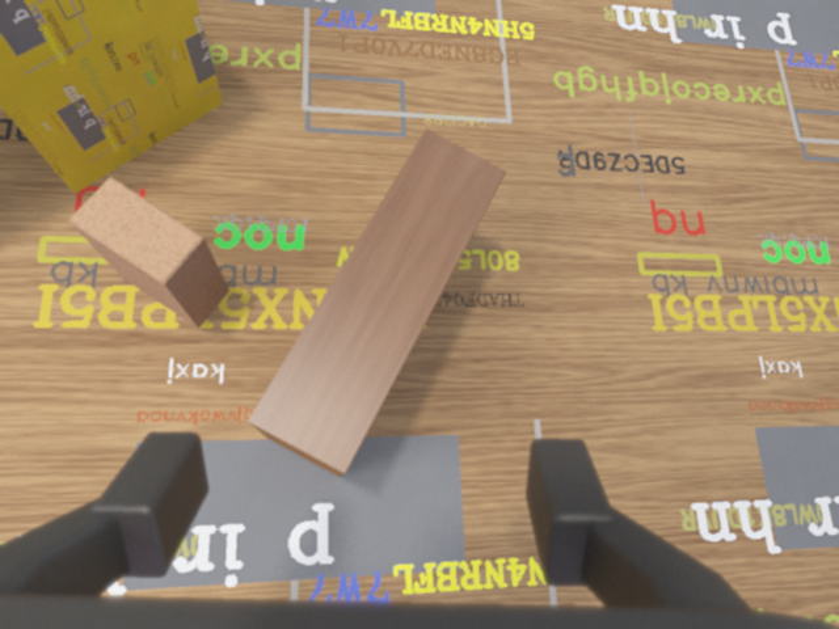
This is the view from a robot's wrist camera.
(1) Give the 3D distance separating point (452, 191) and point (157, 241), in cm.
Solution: Roughly 11 cm.
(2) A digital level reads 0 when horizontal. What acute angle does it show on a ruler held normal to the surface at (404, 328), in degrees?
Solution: Roughly 90 degrees.
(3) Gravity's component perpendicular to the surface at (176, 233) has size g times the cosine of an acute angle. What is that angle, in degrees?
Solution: Roughly 0 degrees.
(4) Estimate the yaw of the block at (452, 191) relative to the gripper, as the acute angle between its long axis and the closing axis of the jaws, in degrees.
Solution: Roughly 64 degrees.
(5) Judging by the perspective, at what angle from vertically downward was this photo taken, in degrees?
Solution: Roughly 19 degrees.
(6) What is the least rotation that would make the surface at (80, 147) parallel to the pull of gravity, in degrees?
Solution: Roughly 0 degrees.
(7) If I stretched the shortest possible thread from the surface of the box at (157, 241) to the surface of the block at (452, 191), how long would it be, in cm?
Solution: Roughly 5 cm.
